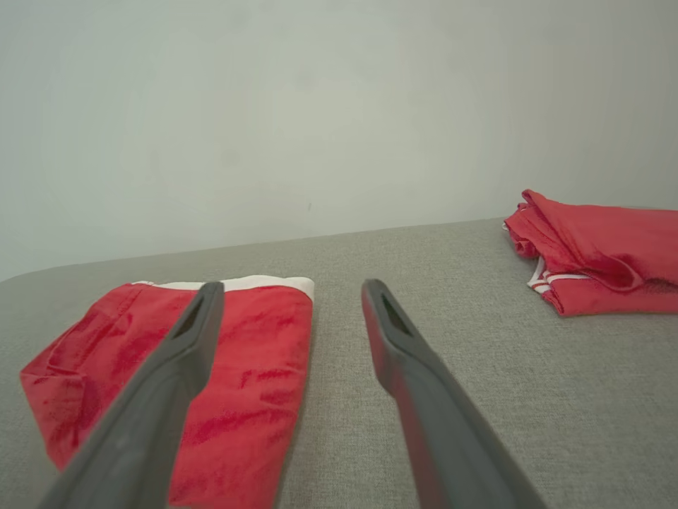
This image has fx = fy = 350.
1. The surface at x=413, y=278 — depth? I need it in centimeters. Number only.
33.9
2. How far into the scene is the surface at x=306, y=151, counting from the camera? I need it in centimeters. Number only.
60.1
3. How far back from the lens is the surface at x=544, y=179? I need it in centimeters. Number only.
59.4
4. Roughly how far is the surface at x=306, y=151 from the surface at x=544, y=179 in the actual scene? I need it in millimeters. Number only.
390
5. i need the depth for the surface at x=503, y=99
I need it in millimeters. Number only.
552
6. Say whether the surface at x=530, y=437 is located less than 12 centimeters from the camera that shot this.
no
